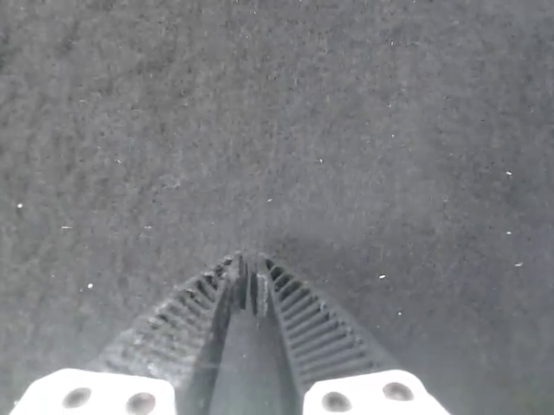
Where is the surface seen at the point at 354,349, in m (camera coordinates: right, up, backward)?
(0.019, -0.033, -0.088)

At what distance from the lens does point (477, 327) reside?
143 mm

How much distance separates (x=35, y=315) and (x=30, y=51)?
0.322 ft

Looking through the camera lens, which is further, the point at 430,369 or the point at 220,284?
the point at 430,369

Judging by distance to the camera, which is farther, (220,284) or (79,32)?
(79,32)

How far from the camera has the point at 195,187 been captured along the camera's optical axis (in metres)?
0.144

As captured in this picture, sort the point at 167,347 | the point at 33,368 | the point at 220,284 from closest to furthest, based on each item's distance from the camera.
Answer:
the point at 167,347 → the point at 220,284 → the point at 33,368

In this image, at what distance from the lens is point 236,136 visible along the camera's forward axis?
0.478 ft

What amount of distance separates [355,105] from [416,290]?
2.84 inches

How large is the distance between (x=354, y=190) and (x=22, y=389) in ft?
0.450

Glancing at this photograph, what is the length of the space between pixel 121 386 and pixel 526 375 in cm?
14.2

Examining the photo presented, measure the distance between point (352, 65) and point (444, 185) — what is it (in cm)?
5.6

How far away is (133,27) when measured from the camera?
0.492 ft

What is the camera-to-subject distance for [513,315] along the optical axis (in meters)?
0.143

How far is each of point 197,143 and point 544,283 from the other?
0.137 meters

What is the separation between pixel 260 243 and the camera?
0.469 ft

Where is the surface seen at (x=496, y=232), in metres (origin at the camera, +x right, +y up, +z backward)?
(0.082, -0.011, -0.144)

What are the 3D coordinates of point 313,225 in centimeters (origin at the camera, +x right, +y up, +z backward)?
(1.5, -0.8, -14.4)

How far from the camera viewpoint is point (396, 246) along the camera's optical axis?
0.144 m

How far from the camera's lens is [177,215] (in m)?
0.143

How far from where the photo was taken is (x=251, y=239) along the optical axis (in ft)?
0.469

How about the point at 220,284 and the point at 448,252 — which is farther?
the point at 448,252

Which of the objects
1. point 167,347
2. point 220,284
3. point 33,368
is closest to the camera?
point 167,347
